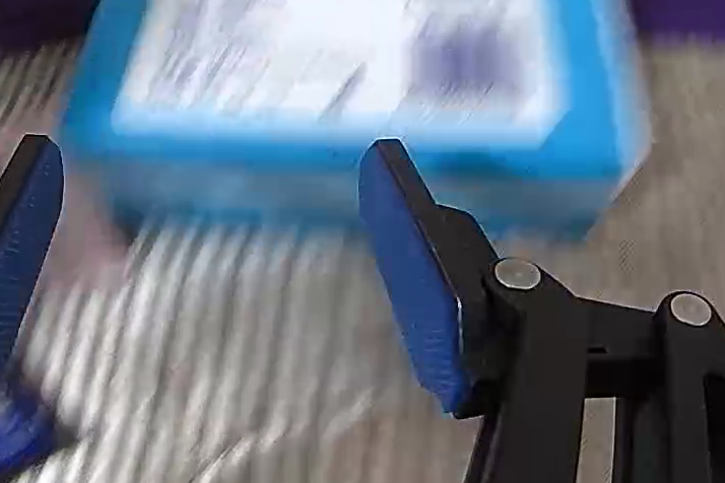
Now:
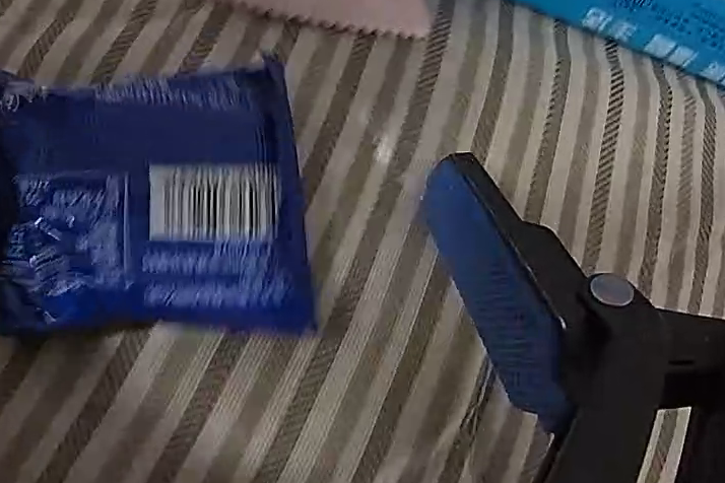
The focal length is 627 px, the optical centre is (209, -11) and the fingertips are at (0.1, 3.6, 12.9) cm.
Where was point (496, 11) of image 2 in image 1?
[190, 238]
